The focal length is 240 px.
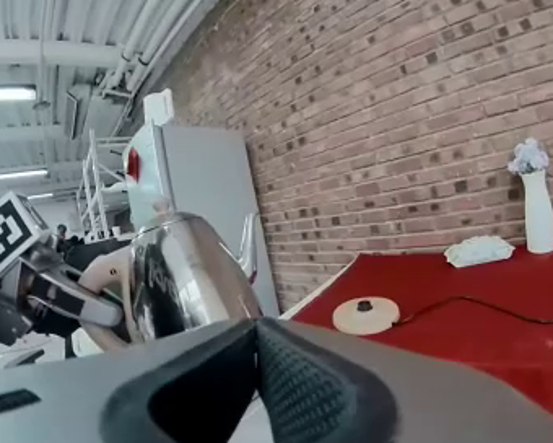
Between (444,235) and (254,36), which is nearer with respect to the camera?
(444,235)

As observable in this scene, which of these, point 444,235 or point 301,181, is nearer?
point 444,235

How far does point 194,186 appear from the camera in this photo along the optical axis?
1.088 meters

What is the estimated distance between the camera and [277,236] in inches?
55.92

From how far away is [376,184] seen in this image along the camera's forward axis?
3.217ft

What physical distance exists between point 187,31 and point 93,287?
2.226 meters

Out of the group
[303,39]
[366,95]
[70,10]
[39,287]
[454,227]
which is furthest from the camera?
[70,10]

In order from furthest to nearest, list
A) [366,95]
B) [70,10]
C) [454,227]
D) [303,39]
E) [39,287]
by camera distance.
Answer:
[70,10], [303,39], [366,95], [454,227], [39,287]

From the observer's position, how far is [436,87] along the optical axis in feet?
2.411

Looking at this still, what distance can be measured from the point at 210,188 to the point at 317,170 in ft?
1.732

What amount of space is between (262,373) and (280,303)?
145.5 centimetres

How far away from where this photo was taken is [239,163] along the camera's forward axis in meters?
1.314

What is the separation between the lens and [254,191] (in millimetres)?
1467

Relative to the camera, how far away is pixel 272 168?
1.343 metres

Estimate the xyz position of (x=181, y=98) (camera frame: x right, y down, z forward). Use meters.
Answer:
(-0.824, -1.072, 1.886)

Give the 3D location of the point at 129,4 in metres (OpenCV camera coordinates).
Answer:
(-1.248, -1.872, 1.429)

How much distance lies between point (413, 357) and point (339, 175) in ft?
3.498

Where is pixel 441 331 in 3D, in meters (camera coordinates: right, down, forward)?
(0.325, 0.219, 0.425)

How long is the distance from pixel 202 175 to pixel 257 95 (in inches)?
23.35

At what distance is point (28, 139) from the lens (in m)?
2.732

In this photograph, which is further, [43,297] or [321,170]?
[321,170]

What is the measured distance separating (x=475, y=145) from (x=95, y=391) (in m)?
1.024

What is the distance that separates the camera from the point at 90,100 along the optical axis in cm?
221.9
